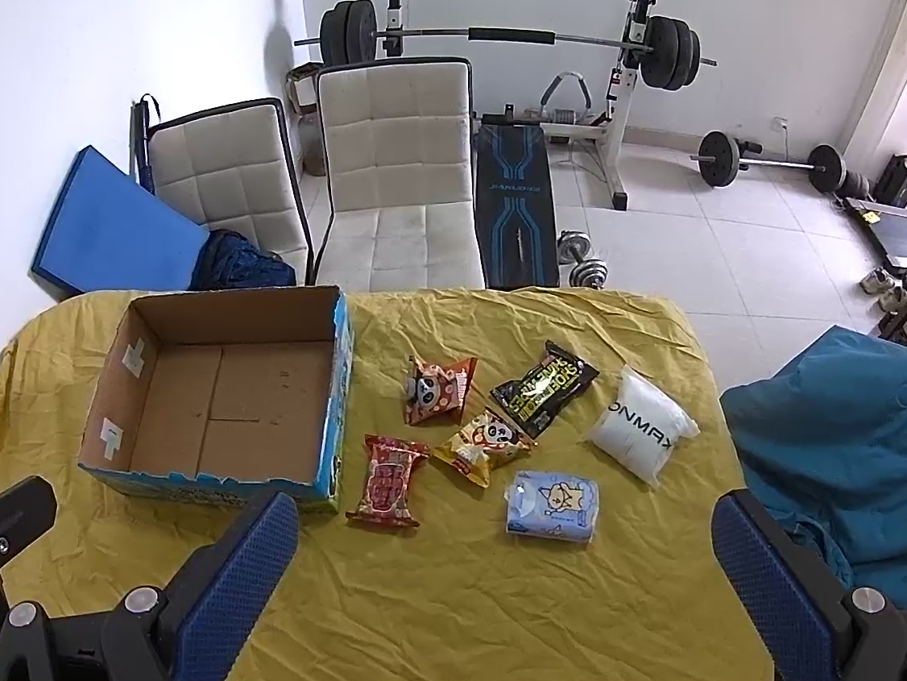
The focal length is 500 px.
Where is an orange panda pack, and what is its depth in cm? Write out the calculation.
Pixel: (438, 389)
Edges: (406, 390), (468, 392)
Size in the image = √((468 − 406)² + (392 − 390)²) = 62 px
Physical size ≈ 7.7 cm
Depth = focal length × physical size / size in the image = 500 × 7.7 / 62 = 62.1 cm
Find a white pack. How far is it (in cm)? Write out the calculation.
Pixel: (642, 432)
Edges: (616, 460), (666, 394)
Size in the image = √((666 − 616)² + (460 − 394)²) = 83 px
Physical size ≈ 9.9 cm
Depth = focal length × physical size / size in the image = 500 × 9.9 / 83 = 59.6 cm
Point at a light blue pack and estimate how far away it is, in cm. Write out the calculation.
Pixel: (553, 506)
Edges: (505, 499), (597, 512)
Size in the image = √((597 − 505)² + (512 − 499)²) = 93 px
Physical size ≈ 10.2 cm
Depth = focal length × physical size / size in the image = 500 × 10.2 / 93 = 54.8 cm
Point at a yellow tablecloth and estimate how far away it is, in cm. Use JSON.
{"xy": [477, 601], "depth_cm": 46.3}
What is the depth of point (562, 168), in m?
2.119
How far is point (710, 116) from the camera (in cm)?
209.5
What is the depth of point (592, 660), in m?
0.430
